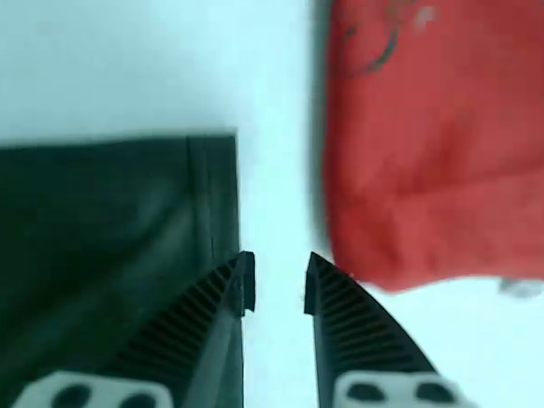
Looking at this photo, would you say the red shirt seen at x=439, y=145 is nearer to the camera than the black shirt seen at x=95, y=235? Write 1 for yes and 0 for no. 1
The spot at pixel x=448, y=104 is how far from the camera (m)? A rough figure will do. 0.13 m
Give me the depth of the spot at pixel x=530, y=49. Measure in m. A rough figure will do. 0.12 m
How far back from the lens is the spot at pixel x=389, y=357 (m)? A rough figure will do. 0.09 m
Let me know whether the spot at pixel x=321, y=264 is farther from the camera than 0.09 m. Write 1 for yes and 0 for no. 1
Depth of the spot at pixel x=122, y=145 from the viewer (m)? A rough figure will do. 0.16 m
Taking depth into account, what's the distance between the spot at pixel x=122, y=145 and the red shirt seen at x=439, y=145 (m)? A rough figure will do. 0.12 m
